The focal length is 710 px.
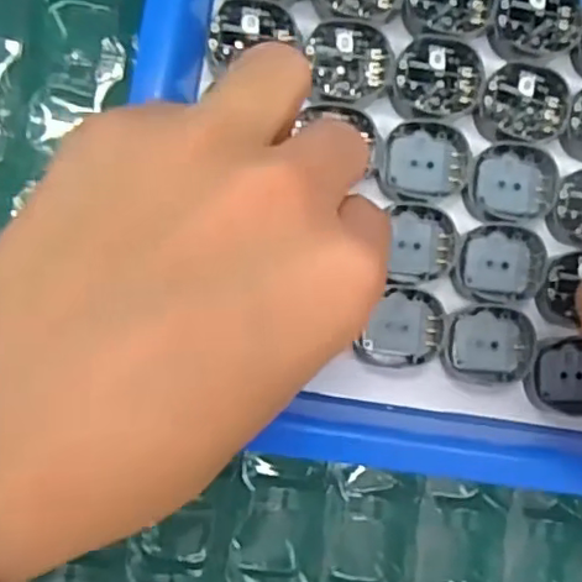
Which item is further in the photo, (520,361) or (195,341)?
(520,361)

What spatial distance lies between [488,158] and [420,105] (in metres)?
0.028

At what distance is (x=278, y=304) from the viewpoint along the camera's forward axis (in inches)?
5.14

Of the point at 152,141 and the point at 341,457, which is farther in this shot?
the point at 341,457

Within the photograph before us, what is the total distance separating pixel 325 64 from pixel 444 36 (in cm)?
3.9

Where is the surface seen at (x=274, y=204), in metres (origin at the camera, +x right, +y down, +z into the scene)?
(-0.003, -0.016, 0.129)

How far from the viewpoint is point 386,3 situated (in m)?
0.219

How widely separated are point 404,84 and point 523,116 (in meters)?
0.039

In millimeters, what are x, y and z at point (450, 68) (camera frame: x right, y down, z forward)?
(50, -70, 220)

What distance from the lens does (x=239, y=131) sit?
142 millimetres

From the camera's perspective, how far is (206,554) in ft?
0.776

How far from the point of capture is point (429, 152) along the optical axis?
0.727 ft

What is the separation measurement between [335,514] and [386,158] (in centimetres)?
12.3

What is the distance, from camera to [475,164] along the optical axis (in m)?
0.222

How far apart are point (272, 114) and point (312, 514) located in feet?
0.488

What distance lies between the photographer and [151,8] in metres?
0.202

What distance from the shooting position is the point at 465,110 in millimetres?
222

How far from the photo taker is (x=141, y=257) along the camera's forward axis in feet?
0.416

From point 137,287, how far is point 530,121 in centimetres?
15.2

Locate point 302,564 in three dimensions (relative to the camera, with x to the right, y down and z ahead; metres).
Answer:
(0.004, 0.094, 0.241)

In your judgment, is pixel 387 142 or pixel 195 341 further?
pixel 387 142
